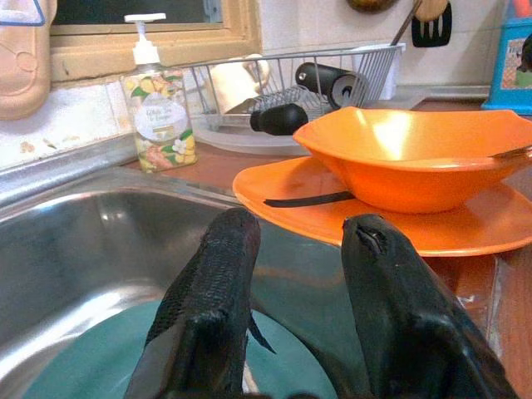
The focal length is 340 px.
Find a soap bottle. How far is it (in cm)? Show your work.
Position in the image: (154, 87)
Opposite edges: (126, 97), (183, 84)
Span in the image = √((183 − 126)² + (97 − 84)²) = 58 px
Physical span ≈ 6.9 cm
Depth = focal length × physical span ÷ span in the image = 340 × 6.9 ÷ 58 = 40.4 cm
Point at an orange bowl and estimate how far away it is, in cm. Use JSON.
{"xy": [409, 169], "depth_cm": 19.9}
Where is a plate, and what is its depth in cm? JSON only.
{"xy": [492, 224], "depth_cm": 23.5}
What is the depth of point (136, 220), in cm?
38.3
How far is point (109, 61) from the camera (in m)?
0.48
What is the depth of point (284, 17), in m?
0.80
